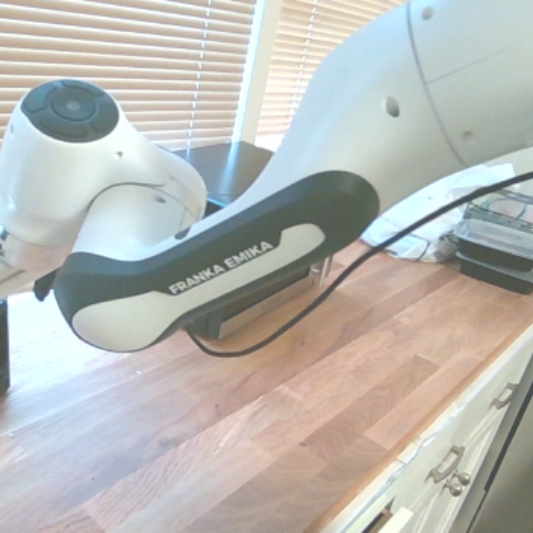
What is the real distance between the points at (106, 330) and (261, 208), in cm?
15.5
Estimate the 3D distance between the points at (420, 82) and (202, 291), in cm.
19.0
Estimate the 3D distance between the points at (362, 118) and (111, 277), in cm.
19.9
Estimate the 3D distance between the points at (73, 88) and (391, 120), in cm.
24.2
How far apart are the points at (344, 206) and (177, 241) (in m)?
0.116
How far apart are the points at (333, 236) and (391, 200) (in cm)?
4.4
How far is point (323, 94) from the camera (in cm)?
37.0
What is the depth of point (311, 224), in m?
0.371
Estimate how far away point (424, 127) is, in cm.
34.5
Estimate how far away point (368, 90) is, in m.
0.350
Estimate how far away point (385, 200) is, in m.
0.378
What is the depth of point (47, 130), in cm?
43.4
